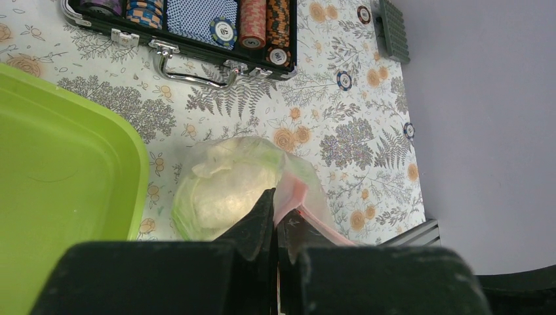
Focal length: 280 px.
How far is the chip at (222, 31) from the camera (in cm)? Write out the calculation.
Actual size ~ 3.8 cm
Opposite edges: (210, 31), (237, 31)
Size in pixels = 237 - 210 = 27 px
Distance from the camera = focal length * actual size / size in pixels = 280 * 3.8 / 27 = 39.4 cm
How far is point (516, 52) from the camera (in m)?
0.52
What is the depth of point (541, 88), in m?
0.51
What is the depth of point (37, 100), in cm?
26.3
